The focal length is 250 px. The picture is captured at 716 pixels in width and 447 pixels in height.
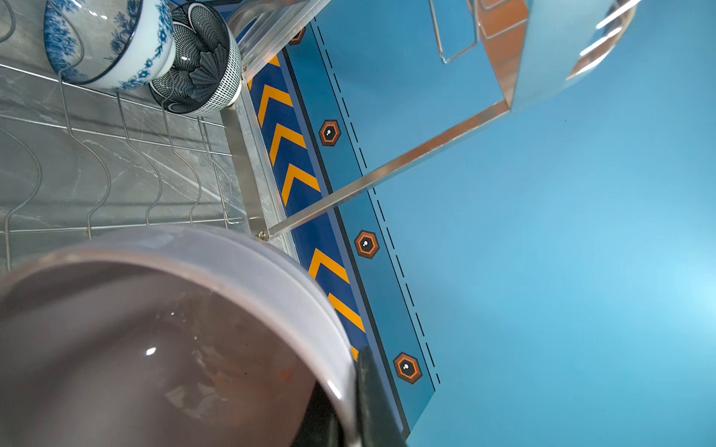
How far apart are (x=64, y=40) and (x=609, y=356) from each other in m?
0.640

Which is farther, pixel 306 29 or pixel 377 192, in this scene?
pixel 306 29

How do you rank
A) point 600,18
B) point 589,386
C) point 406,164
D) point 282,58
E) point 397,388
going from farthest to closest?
point 282,58 → point 397,388 → point 589,386 → point 406,164 → point 600,18

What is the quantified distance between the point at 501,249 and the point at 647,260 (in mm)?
134

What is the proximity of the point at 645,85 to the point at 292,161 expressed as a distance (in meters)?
0.483

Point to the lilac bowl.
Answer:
(155, 328)

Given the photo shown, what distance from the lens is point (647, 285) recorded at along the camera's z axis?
0.270 m

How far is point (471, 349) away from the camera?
1.186ft

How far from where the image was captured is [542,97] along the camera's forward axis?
0.169 m

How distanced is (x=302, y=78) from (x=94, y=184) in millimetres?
352

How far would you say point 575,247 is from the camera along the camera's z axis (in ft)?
0.974

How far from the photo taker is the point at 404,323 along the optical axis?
408 mm

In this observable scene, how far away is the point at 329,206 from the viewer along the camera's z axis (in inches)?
10.31

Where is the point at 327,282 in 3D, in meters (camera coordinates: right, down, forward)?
(-0.042, 0.113, 0.476)

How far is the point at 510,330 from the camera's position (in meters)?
0.336

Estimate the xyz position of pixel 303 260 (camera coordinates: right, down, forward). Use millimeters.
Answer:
(-93, 79, 501)

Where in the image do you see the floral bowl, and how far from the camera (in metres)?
(109, 41), 0.251 metres

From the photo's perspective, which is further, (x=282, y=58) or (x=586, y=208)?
(x=282, y=58)

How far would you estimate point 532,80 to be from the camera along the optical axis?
0.445 ft
